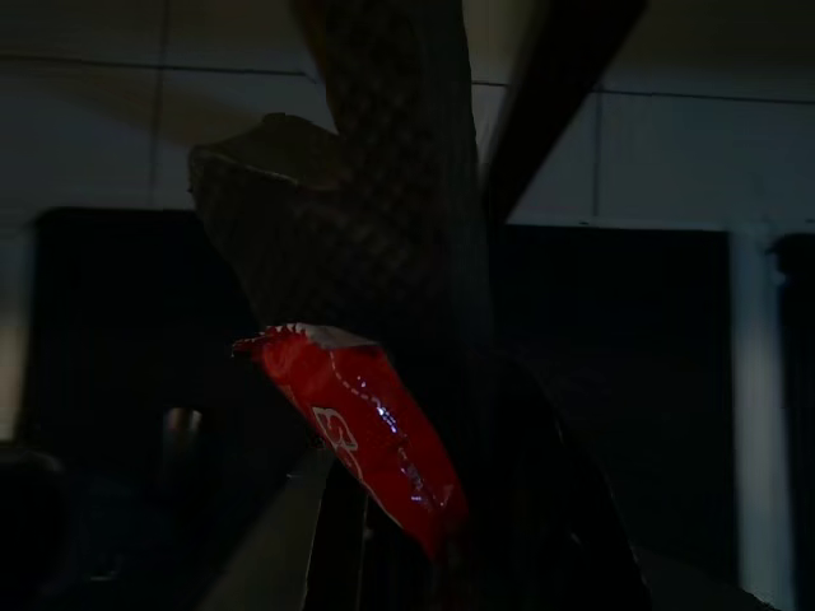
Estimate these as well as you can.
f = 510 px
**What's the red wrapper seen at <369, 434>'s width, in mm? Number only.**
11

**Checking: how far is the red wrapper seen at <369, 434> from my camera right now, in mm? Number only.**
57

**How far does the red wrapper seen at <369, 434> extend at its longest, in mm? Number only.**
32

